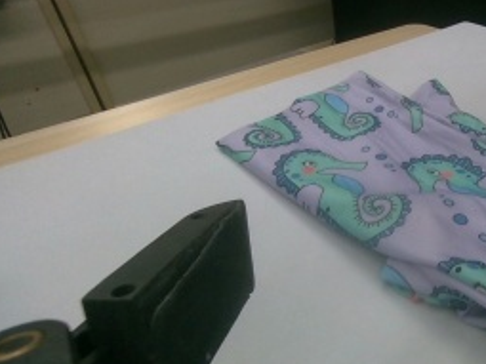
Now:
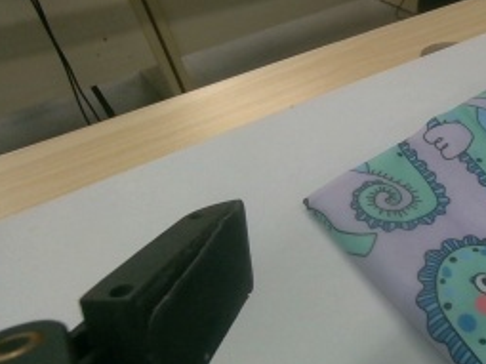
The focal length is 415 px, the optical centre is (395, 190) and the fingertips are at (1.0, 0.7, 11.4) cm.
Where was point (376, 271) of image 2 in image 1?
[254, 166]
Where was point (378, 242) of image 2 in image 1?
[256, 153]
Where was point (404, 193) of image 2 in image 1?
[275, 134]
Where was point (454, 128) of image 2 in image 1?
[308, 103]
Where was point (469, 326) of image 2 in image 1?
[296, 176]
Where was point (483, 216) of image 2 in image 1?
[317, 141]
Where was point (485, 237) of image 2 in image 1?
[317, 149]
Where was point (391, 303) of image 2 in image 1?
[260, 180]
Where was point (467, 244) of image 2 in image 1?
[305, 151]
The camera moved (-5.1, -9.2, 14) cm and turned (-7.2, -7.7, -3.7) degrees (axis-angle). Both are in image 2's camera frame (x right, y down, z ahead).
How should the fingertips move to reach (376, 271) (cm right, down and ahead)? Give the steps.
Same point in image 1: (254, 166)
Lens distortion: small
With the camera's turn undone = (254, 166) rotated by (7.2, 7.7, 3.7) degrees = (316, 108)
Disparity in y = 108 - 271 = -163 px
Pixels from centre = 108 - 190 = -82 px
Depth = (focal length * move down - pixels from centre * move ahead) / disparity = (415 * (-9.2) - (-82) * 14) / (-163) = (-3818 - (-1148)) / (-163) = -2670 / (-163) = 16.4 cm
Right of the camera = (x - centre x) * depth / focal length = (376 - 395) * 16.4 / 415 = -0.8 cm
Down from the camera = (y - centre y) * depth / focal length = (271 - 190) * 16.4 / 415 = 3.2 cm
Offset = (right, down, depth) - fingertips = (-0.8, 3.2, 16.4) - (1.0, 0.7, 11.4) = (-1.8, 2.5, 5.0) cm
Would the fingertips close on that exact spot? no
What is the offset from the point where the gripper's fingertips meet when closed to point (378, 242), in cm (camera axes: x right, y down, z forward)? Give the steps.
Same point in image 1: (256, 153)
Lens distortion: small
With the camera's turn undone = (256, 153) rotated by (7.2, 7.7, 3.7) degrees = (318, 95)
Disparity in y = 95 - 242 = -147 px
Pixels from centre = 95 - 190 = -95 px
Depth = (focal length * move down - pixels from centre * move ahead) / disparity = (415 * (-9.2) - (-95) * 14) / (-147) = (-3818 - (-1330)) / (-147) = -2488 / (-147) = 16.9 cm
Right of the camera = (x - centre x) * depth / focal length = (378 - 395) * 16.9 / 415 = -0.7 cm
Down from the camera = (y - centre y) * depth / focal length = (242 - 190) * 16.9 / 415 = 2.1 cm
Offset = (right, down, depth) - fingertips = (-0.7, 2.1, 16.9) - (1.0, 0.7, 11.4) = (-1.7, 1.4, 5.5) cm
Would the fingertips close on that exact spot? no
